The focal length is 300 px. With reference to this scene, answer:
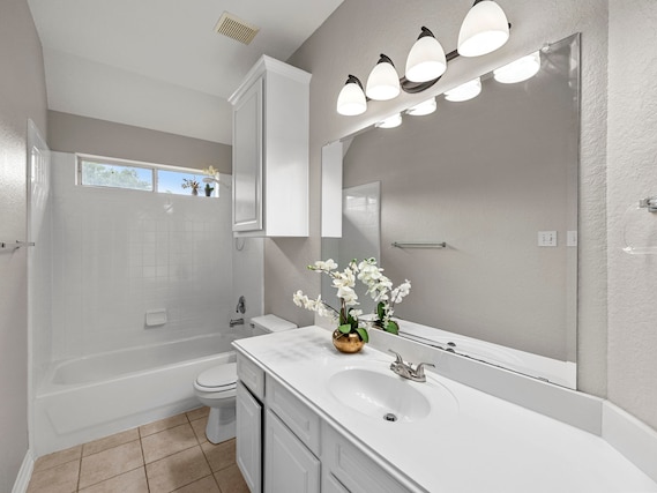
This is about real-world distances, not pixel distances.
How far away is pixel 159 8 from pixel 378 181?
1.68 metres

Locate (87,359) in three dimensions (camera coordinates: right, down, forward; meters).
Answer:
(-2.19, 1.02, 2.71)

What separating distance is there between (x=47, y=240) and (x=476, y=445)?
3310 millimetres

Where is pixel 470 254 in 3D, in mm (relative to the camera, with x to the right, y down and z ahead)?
(546, 30, 1134)

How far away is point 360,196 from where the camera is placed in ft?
5.27

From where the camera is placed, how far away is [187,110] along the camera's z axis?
2.88 m

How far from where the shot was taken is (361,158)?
5.28 ft

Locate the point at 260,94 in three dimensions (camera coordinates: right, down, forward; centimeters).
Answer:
(-43, -97, 188)

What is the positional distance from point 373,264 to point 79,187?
9.45 feet

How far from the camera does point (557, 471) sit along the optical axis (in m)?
0.67

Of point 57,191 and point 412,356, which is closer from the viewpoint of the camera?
point 412,356

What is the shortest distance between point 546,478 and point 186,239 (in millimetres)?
3361

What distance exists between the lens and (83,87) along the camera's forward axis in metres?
2.45

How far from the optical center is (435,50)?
1095 millimetres

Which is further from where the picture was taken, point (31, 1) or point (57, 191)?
point (57, 191)

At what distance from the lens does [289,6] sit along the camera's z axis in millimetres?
1770

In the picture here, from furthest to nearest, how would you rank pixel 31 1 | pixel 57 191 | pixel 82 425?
pixel 57 191
pixel 82 425
pixel 31 1

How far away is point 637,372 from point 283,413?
3.64 feet

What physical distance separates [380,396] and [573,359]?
67 cm

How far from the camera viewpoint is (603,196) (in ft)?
2.60

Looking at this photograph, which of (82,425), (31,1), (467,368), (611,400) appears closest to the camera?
(611,400)

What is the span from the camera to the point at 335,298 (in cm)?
185

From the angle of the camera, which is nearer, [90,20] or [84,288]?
[90,20]
